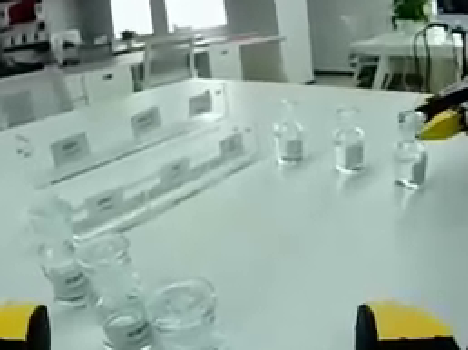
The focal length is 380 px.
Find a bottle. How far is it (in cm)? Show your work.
Location: (347, 135)
Opposite edges: (349, 107), (349, 173)
Apparent size = 173 - 107 = 66 px
Real size ≈ 9.0 cm
Distance = focal length * real size / apparent size = 380 * 9.0 / 66 = 51.8 cm
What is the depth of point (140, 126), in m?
0.52
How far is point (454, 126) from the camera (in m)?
0.37
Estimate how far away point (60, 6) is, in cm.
561.5
